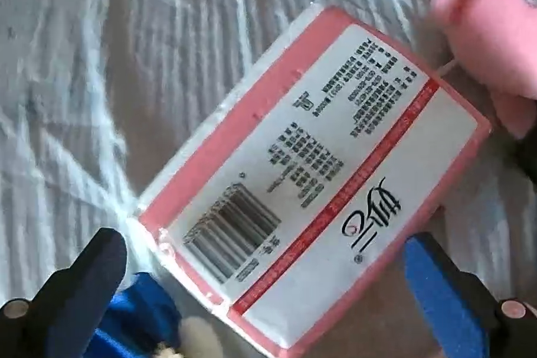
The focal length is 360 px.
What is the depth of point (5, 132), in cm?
21.8
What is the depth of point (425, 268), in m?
0.090
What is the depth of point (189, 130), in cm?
19.6
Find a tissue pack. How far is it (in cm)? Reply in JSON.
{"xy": [309, 180], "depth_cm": 11.5}
